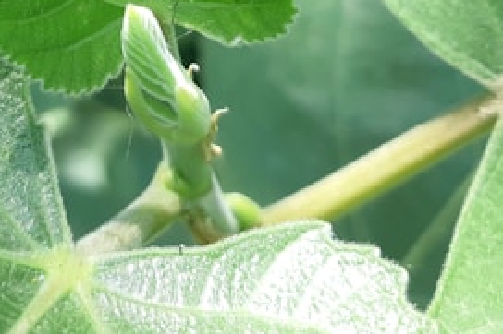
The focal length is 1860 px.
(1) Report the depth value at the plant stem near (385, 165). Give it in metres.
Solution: Maybe 0.17 metres.
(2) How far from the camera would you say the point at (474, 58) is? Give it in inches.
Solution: Roughly 7 inches.
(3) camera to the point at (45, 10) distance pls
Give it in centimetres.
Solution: It's about 16 centimetres away.
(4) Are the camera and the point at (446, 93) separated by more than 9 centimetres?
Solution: Yep.
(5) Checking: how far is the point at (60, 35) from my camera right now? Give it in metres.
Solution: Estimated at 0.16 metres.
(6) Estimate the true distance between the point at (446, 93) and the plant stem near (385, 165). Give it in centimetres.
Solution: Approximately 6 centimetres.
